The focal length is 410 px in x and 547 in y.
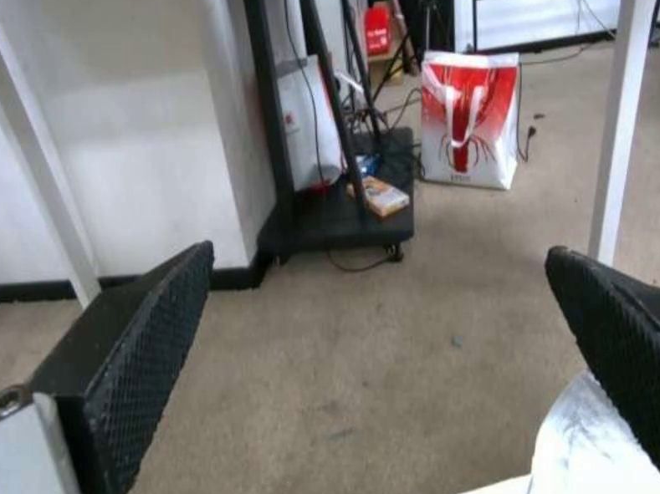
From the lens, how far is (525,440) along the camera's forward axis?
1.995 ft

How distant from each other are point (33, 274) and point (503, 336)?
4.101 feet

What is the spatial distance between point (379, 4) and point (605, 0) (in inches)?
54.35

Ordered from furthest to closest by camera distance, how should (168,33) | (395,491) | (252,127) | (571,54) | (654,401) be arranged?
(571,54), (252,127), (168,33), (395,491), (654,401)

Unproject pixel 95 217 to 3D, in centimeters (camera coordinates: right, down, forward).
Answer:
(-60.4, -5.6, 105.7)

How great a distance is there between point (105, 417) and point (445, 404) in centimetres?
68.9

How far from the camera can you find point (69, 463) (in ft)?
0.215

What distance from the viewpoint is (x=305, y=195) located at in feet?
3.984

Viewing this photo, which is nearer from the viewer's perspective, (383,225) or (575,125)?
(383,225)

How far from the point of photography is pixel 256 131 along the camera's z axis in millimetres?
1087

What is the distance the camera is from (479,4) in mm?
2515

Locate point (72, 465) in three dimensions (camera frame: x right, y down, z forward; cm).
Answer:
(-4.1, 2.6, 6.6)

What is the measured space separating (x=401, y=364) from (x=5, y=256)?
1133 mm

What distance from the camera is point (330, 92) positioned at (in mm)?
957

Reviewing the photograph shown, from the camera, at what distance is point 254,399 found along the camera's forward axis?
30.51 inches

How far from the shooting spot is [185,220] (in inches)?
40.01

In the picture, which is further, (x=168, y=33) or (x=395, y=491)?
(x=168, y=33)

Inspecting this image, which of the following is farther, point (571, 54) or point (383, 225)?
point (571, 54)

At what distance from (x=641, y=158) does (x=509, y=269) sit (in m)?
0.676

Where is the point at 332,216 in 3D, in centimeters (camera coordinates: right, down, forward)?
(0.7, -6.0, 110.0)

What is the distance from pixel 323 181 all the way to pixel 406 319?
460 mm

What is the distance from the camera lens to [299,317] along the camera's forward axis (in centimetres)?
93.5

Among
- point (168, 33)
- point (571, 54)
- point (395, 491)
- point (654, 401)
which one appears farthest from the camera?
point (571, 54)
